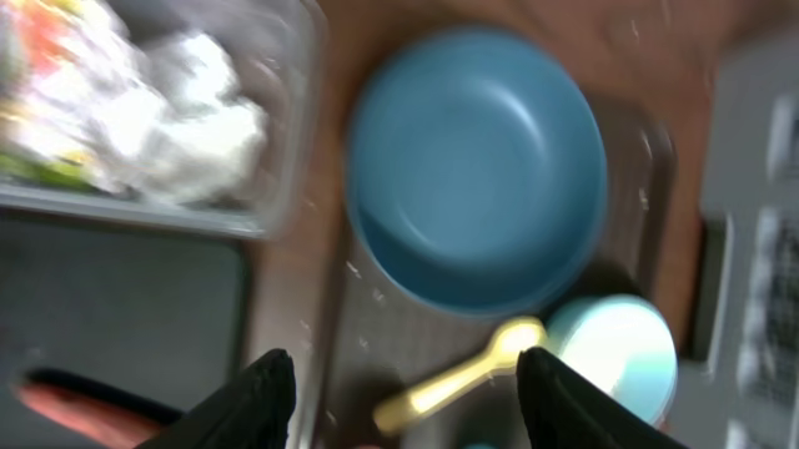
- range to the blue dish at pixel (478, 178) from gripper tips: 0.261 m
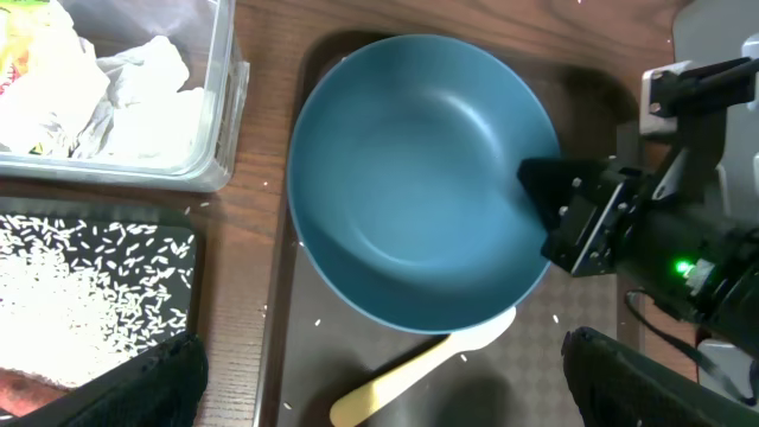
- range to the dark brown serving tray at pixel (320, 359) from gripper tips: 0.210 m
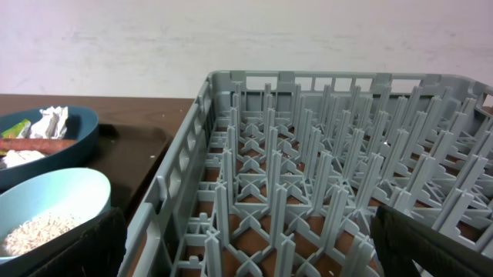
- range to the grey pegged dishwasher rack at pixel (300, 149) from gripper tips: 0.309 m
